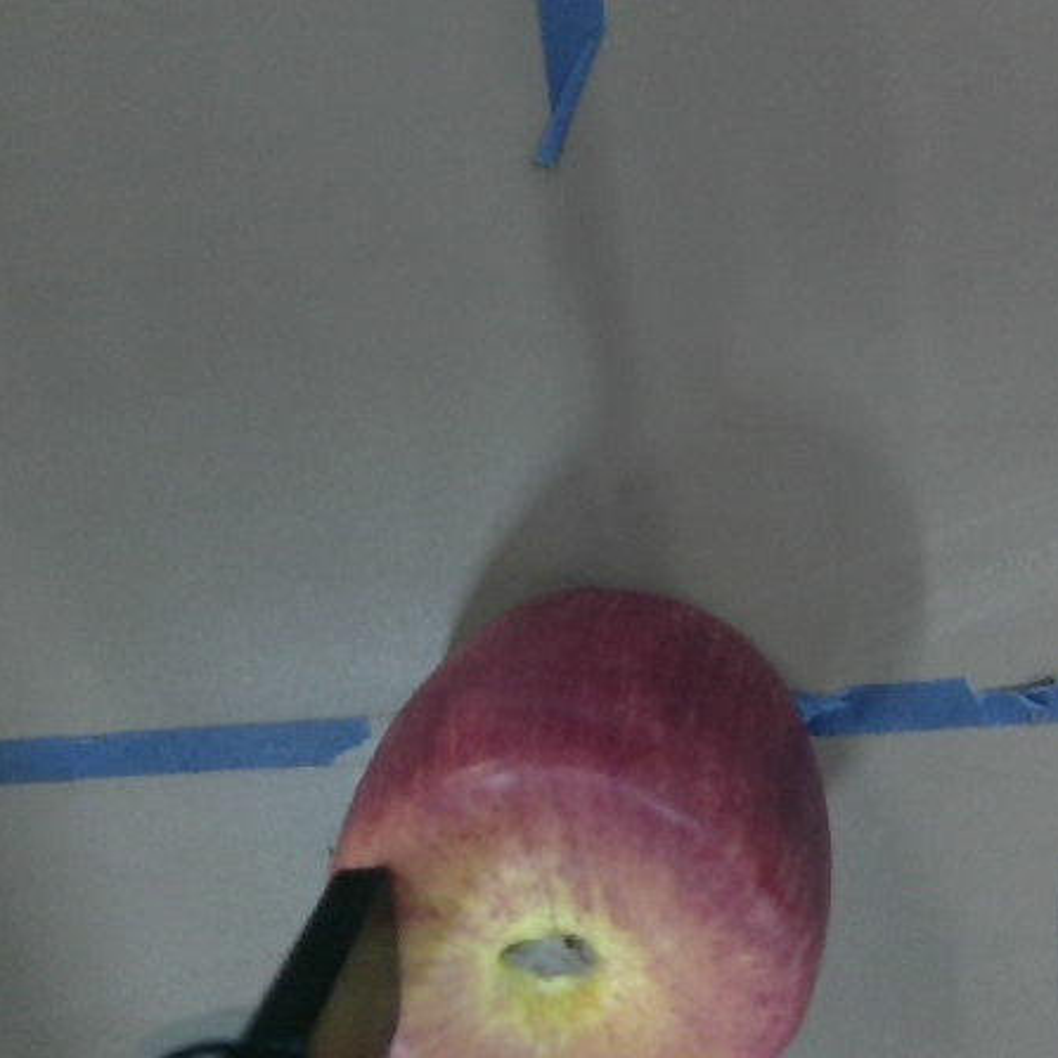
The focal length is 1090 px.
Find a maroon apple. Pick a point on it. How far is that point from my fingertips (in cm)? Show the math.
Where the fingertips would meet: at (725, 893), depth ≈ 16.0 cm
Maroon apple: at (592, 803), depth ≈ 13.8 cm
Forward = object depth - fingertip depth = 13.8 - 16.0 = -2.2 cm
Right of the fingertips ≈ -1.8 cm
Down from the fingertips ≈ -1.9 cm
Total distance = √(forward² + right² + down²) = √((-2.2)² + (-1.8)² + (-1.9)²) = 3.4 cm
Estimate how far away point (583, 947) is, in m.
0.142
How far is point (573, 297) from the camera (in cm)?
17.4
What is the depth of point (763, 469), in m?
0.180
